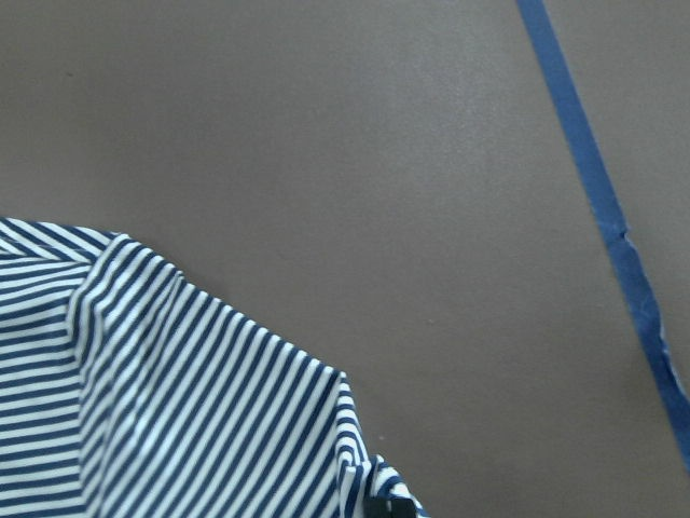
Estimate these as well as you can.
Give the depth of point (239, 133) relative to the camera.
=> 225 mm
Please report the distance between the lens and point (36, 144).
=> 244 mm
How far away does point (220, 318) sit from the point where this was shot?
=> 204 mm
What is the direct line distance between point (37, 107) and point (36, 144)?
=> 20 mm
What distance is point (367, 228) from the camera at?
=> 206 mm
